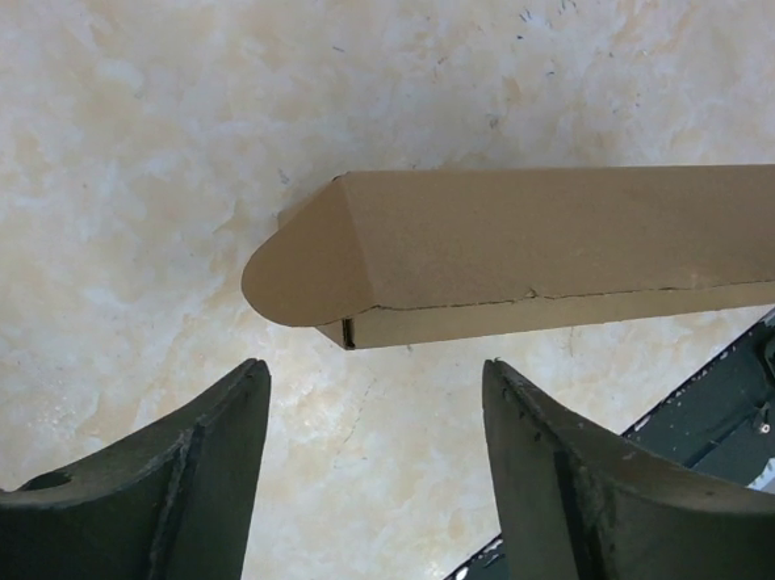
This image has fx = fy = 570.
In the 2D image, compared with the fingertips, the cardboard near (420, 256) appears higher.
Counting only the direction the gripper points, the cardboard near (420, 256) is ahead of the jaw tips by 4.2 centimetres.
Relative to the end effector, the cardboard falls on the right.
